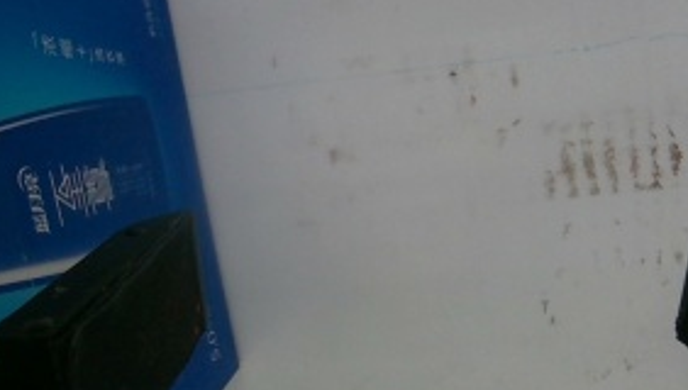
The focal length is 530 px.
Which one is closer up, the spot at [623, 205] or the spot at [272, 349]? For the spot at [623, 205] versus the spot at [272, 349], closer to the camera is the spot at [623, 205].
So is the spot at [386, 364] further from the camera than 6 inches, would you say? Yes
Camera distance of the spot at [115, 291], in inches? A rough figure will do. The distance between the lens and the spot at [115, 291] is 3 inches.
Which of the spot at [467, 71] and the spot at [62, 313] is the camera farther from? As for the spot at [467, 71] and the spot at [62, 313], the farther away is the spot at [467, 71].
